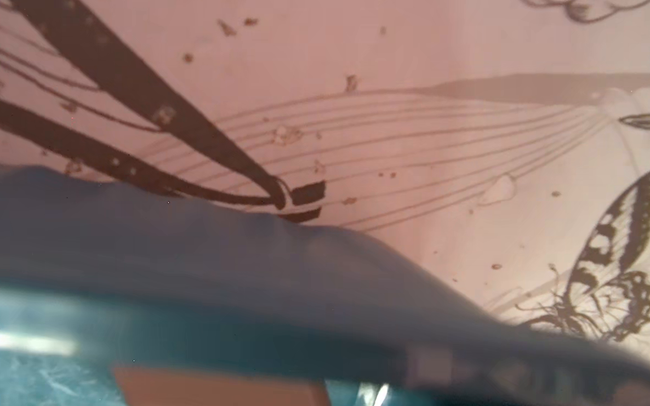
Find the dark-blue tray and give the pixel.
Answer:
[259, 273]

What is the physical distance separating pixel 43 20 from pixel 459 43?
9.1cm

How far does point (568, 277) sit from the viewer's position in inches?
5.13

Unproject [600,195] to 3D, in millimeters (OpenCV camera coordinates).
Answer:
(79, -1, 124)

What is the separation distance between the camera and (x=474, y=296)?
0.397 ft

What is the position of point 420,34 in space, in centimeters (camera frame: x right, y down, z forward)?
(2.1, -3.6, 9.3)

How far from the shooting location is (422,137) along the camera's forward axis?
0.330 feet

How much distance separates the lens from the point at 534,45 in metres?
0.103

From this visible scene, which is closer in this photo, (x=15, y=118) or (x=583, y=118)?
(x=15, y=118)

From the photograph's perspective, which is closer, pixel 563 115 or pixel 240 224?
pixel 240 224

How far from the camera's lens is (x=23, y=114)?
0.230 ft

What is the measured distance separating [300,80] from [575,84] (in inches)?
2.89

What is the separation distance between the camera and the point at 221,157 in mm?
86

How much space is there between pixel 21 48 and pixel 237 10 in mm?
44

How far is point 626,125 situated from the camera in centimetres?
11.9

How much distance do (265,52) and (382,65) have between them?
0.028 meters

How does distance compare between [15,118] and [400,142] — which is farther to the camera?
[400,142]

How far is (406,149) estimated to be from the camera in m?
0.100
